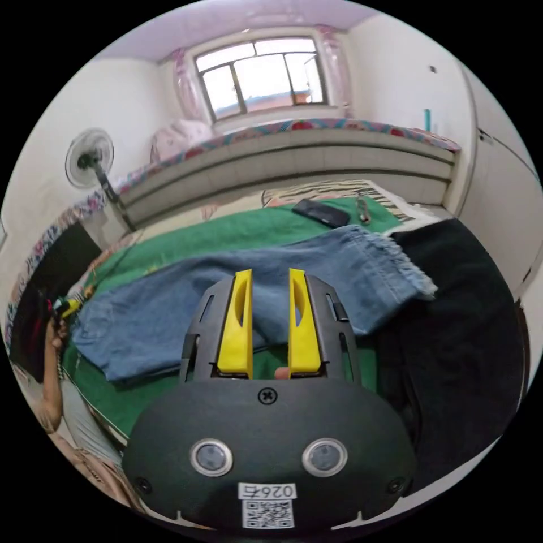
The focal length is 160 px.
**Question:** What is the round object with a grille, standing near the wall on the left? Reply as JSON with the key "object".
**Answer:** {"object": "electric fan"}

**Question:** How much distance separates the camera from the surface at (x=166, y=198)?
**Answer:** roughly 118.2 cm

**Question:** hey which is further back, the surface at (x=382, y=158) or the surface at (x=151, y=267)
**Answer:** the surface at (x=382, y=158)

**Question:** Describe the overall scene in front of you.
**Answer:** You are over a bed with a pale headboard in a small bedroom, with a bright window above it. A pair of blue jeans is laid out on a green cloth, with black fabric to the right. At the left edge, a person's arm reaches in near another yellow-tipped tool.

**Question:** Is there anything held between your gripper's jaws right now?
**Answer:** No, your jaws are open with nothing gripped between them.

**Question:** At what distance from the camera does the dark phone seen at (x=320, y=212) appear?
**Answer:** roughly 49.0 cm

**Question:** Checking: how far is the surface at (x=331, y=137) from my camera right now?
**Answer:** roughly 86.4 cm

